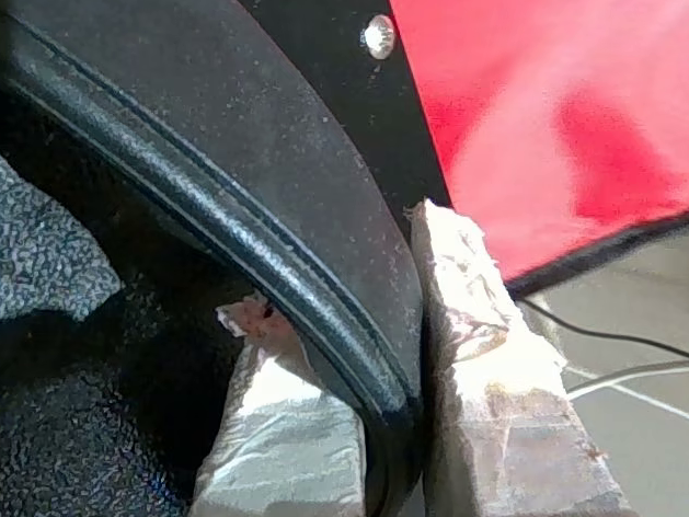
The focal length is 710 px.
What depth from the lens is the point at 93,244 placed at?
10.2 cm

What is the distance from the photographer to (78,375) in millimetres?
103

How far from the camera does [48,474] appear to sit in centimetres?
10.3

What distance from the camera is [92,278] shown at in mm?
102

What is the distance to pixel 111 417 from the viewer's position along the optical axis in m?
0.11

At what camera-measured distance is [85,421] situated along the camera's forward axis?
0.11 metres

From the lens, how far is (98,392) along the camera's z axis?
0.11 metres

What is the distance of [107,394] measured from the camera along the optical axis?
108mm

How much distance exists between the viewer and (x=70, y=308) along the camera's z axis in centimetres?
10.0
